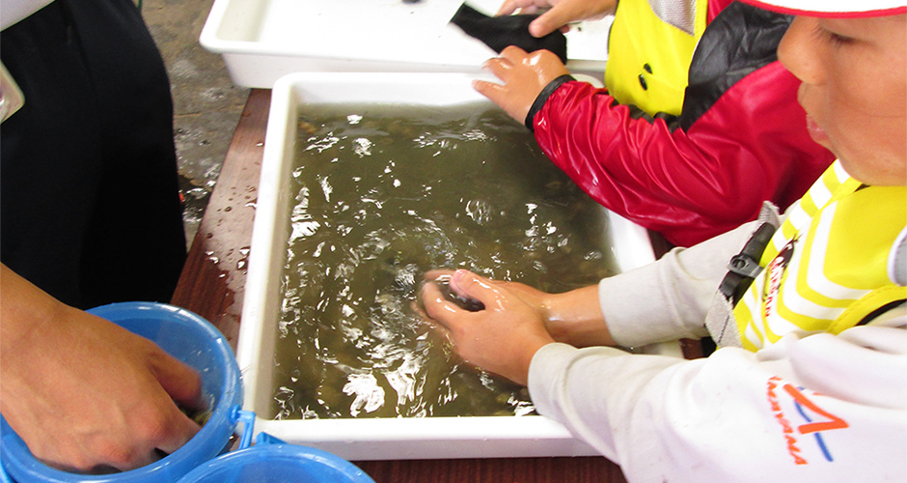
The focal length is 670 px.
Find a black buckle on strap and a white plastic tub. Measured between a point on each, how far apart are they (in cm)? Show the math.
Black buckle on strap: pixel (746, 264), depth ≈ 63.3 cm
White plastic tub: pixel (268, 297), depth ≈ 68.7 cm
Offset across the image ≈ 47.0 cm
Depth offset = 68.7 - 63.3 = 5.4 cm
Distance = √(offset across the image² + depth offset²) = √(47.0² + 5.4²) = 47.3 cm
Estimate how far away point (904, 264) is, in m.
0.43
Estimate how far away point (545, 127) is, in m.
0.83
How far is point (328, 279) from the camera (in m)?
0.76
